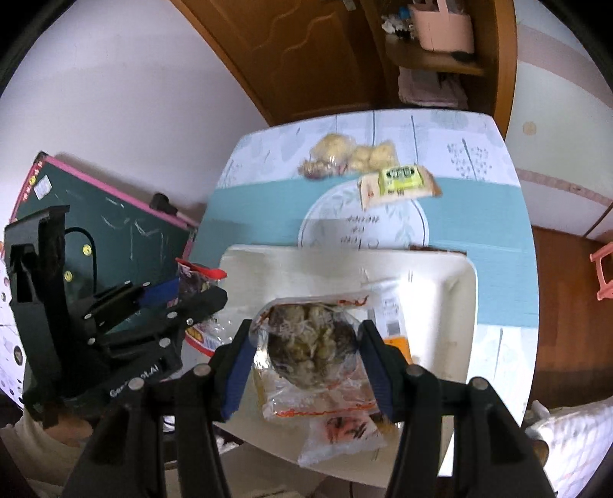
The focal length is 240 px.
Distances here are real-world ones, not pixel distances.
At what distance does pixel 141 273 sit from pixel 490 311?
0.839 m

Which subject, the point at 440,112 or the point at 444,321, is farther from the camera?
the point at 440,112

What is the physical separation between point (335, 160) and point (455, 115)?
0.305 metres

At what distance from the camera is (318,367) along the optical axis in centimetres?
11.1

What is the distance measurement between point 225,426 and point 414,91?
1109 millimetres

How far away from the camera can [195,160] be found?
1013mm

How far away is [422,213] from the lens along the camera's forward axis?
0.315 m

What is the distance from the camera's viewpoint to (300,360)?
0.112 m

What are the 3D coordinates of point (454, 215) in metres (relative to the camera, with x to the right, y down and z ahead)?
(0.219, -0.071, 0.293)

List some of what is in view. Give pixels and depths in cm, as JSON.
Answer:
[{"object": "chalkboard", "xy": [115, 238], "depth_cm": 53.2}, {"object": "white tray", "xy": [268, 264], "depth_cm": 34.0}]

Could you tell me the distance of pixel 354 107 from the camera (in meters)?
1.164

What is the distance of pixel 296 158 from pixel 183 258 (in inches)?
19.54

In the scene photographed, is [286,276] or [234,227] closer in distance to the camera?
[286,276]

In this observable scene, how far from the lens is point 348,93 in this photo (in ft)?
3.541

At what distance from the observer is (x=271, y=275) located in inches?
14.44

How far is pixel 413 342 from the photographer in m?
0.262

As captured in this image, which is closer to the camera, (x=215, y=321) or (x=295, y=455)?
(x=215, y=321)

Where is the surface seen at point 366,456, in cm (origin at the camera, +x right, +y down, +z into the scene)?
(7.1, 22.9, 20.2)
